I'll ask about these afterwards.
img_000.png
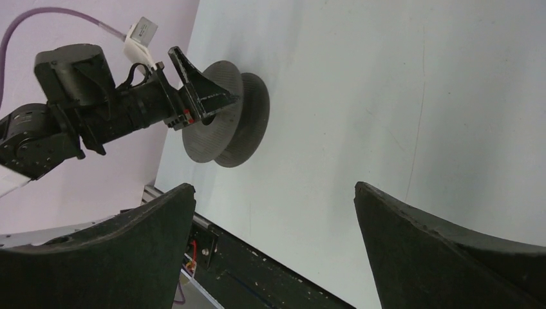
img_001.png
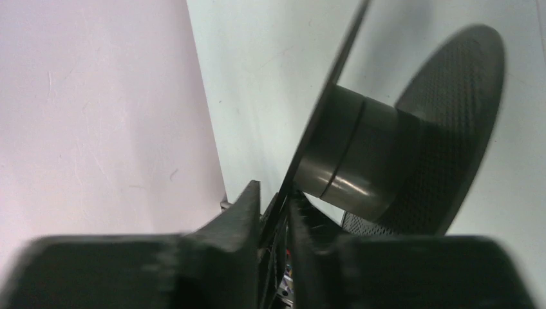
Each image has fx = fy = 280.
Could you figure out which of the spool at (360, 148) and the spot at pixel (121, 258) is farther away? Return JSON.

{"result": "spool at (360, 148)"}

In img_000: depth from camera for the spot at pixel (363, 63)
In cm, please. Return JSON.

{"result_cm": 38.0}

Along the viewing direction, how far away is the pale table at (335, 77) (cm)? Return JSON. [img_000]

{"result_cm": 41.1}

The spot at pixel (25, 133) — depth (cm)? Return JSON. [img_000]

{"result_cm": 31.0}

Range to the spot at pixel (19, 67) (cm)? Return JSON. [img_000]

{"result_cm": 60.6}

